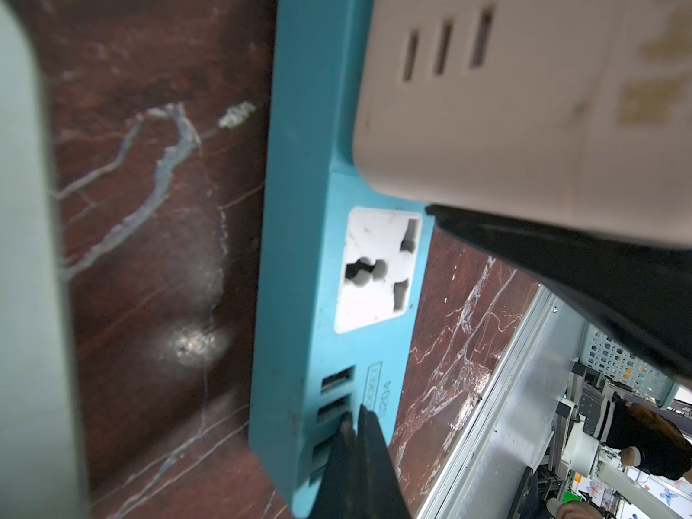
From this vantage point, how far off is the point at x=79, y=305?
I'd say 6.9 centimeters.
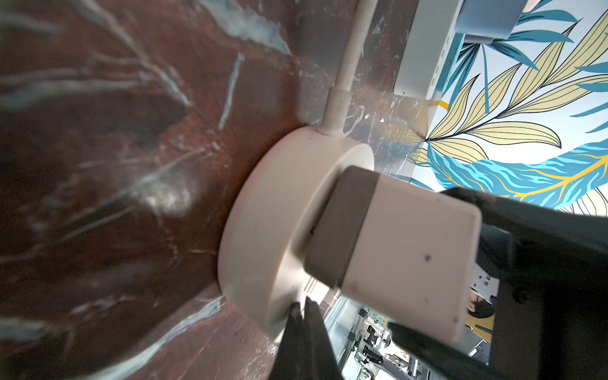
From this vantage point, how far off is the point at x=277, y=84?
I'd say 8.0 centimeters.
